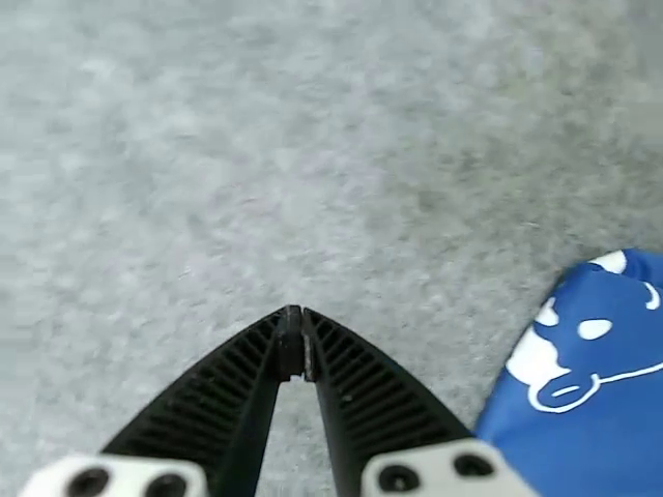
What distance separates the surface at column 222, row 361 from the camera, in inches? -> 4.2 in
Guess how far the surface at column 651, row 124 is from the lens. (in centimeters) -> 15.8 cm
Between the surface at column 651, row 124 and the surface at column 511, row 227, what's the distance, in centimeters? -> 5.5 cm
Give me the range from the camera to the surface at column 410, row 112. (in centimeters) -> 15.6 cm
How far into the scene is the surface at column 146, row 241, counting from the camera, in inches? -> 6.8 in
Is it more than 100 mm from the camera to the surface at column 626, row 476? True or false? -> true
